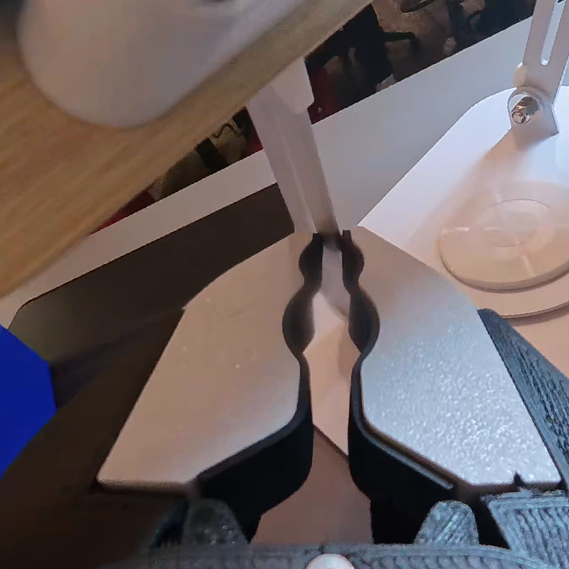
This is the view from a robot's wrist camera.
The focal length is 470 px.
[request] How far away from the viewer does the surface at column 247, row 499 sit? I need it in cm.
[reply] 7.2 centimeters
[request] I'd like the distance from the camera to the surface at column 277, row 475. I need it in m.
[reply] 0.073 meters
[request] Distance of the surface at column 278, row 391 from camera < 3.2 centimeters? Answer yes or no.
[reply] no
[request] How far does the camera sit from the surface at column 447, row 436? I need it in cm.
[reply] 6.9 centimeters
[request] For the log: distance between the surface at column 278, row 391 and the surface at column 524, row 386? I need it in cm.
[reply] 4.1 centimeters
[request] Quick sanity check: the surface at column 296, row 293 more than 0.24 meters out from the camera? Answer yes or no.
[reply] no
